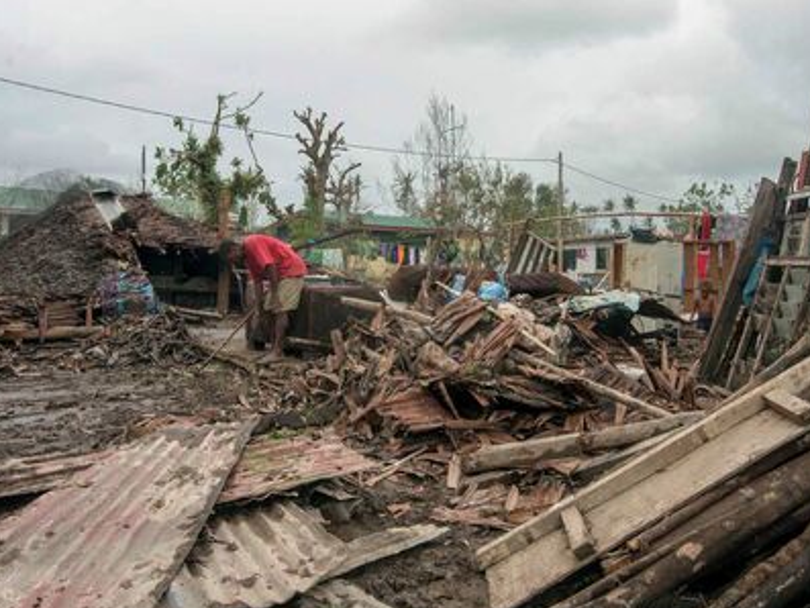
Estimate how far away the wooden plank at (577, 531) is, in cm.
341.6
